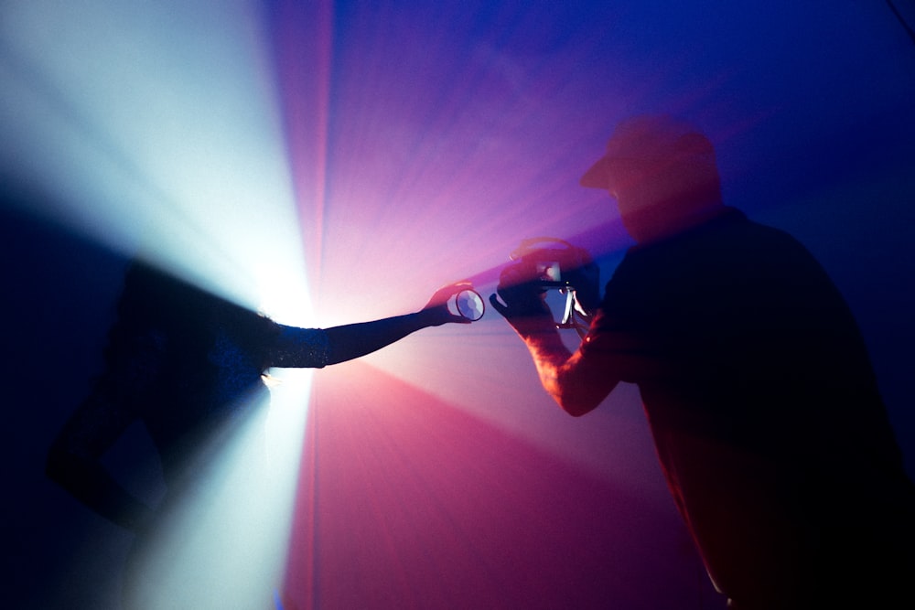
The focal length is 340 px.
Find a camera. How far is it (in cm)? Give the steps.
Pixel: (560, 274)
Endpoints: (531, 238), (589, 318)
Apparent size = sqrt((589 - 531)**2 + (318 - 238)**2) = 99 px
True size ~ 20.0 cm
Distance from the camera = focal length * true size / apparent size = 340 * 20.0 / 99 = 68.7 cm
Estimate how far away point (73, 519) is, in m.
0.699
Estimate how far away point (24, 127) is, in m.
0.697
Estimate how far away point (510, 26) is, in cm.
94.3
